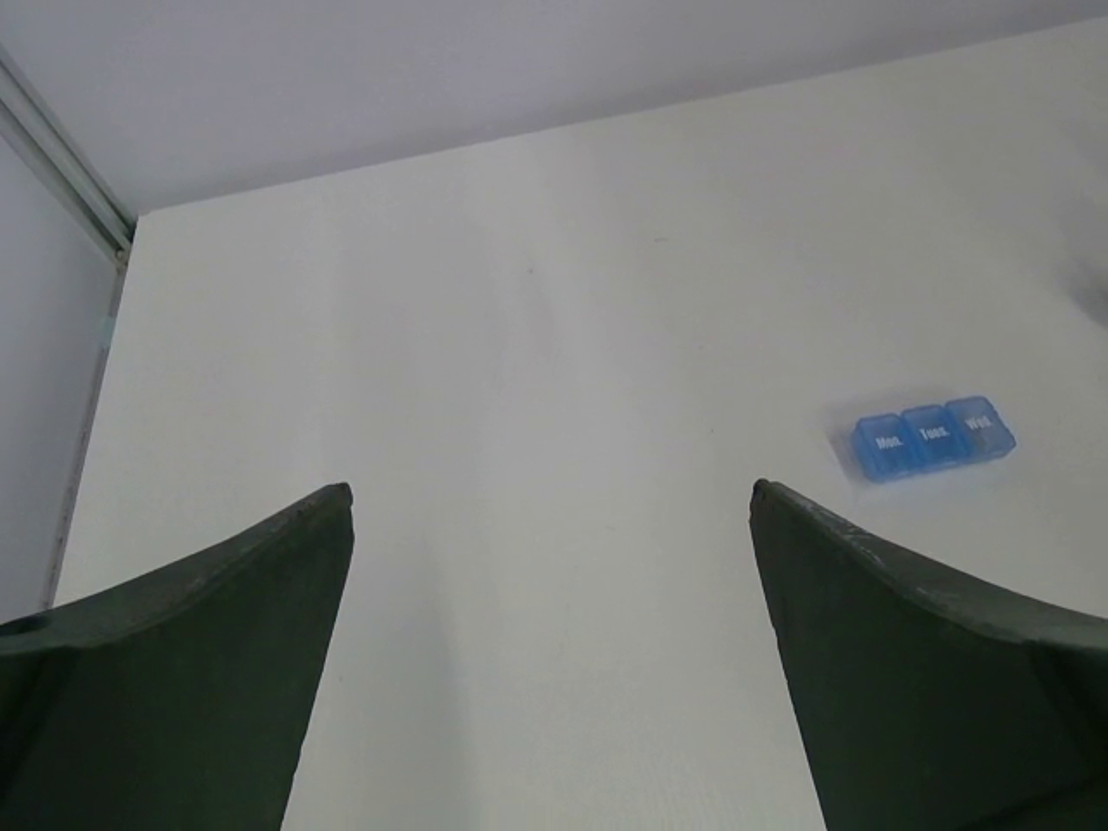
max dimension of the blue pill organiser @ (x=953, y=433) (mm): 89
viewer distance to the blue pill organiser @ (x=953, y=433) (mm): 403
